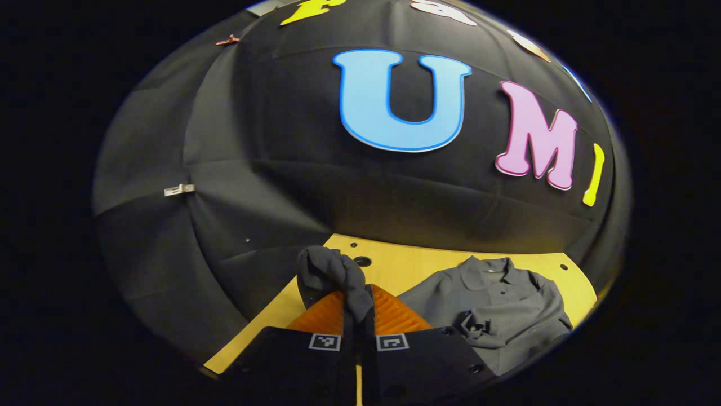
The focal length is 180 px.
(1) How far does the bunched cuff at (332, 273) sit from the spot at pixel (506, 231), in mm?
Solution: Roughly 585 millimeters.
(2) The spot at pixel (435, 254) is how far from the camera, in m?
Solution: Depth: 0.516 meters.
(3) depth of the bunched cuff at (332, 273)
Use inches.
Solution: Looks like 5.2 inches.
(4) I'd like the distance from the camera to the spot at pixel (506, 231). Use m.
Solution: Close to 0.437 meters.
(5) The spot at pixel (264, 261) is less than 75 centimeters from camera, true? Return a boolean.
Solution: true
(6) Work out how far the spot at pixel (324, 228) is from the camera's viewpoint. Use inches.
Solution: 24.3 inches.
